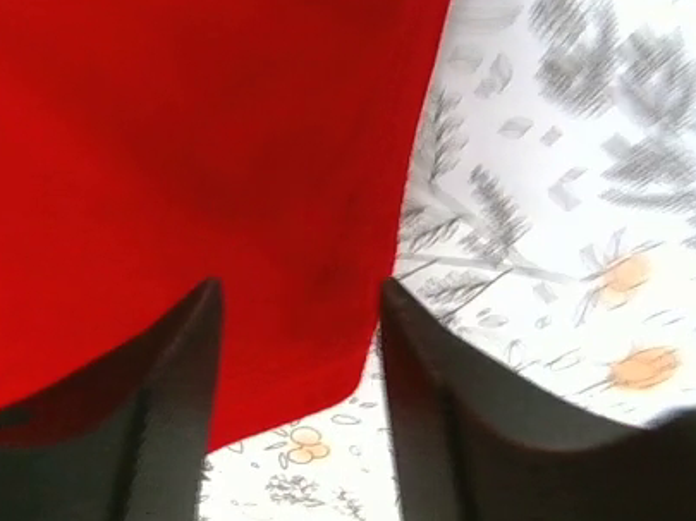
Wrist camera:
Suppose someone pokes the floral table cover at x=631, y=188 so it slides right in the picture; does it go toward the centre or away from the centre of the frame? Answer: Away from the centre
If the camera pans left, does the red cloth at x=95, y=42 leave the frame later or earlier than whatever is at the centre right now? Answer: Later
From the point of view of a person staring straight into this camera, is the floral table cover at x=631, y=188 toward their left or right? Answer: Left
